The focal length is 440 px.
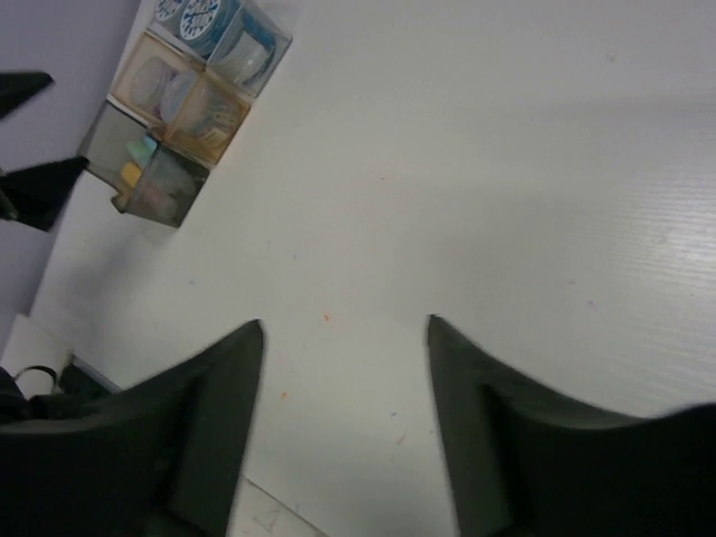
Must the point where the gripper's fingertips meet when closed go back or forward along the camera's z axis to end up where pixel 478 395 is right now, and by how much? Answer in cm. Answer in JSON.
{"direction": "back", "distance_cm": 6.6}

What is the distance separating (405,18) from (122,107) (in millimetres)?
332

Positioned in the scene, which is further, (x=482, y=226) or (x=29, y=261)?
(x=29, y=261)

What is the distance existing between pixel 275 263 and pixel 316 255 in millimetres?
44

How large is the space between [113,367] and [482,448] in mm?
501

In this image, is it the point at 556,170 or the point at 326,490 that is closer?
the point at 556,170

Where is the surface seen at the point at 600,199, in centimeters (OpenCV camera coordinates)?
(14.0, -4.2, 25.7)

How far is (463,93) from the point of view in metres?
0.323

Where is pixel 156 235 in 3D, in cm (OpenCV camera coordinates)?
(-23.0, -4.1, 49.5)

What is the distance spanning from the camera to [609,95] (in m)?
0.267

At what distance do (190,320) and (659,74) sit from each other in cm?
41.5

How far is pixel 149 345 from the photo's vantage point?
456mm

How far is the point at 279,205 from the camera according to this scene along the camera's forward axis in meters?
0.400

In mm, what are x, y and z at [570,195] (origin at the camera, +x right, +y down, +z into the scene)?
(127, -46, 266)

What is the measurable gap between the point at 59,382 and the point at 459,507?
582 millimetres

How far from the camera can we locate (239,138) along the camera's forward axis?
0.454 m

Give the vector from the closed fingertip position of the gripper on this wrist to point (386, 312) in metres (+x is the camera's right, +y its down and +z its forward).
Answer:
(0.024, 0.010, 0.166)

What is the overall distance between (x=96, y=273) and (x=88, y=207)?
112 mm

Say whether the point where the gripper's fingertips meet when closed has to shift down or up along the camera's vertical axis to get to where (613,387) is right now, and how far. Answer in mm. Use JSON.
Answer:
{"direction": "down", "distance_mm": 42}

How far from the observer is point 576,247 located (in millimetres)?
258

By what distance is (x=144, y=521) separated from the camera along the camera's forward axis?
0.069 meters

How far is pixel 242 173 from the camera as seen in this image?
43.9 cm

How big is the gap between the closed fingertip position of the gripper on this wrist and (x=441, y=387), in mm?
41

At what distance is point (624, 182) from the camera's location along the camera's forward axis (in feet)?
0.826

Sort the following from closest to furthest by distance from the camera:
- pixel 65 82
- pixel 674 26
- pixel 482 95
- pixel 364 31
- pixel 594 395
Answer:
pixel 594 395 < pixel 674 26 < pixel 482 95 < pixel 364 31 < pixel 65 82

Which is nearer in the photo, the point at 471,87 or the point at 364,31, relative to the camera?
the point at 471,87

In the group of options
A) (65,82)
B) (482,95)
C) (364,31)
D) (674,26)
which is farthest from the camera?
(65,82)
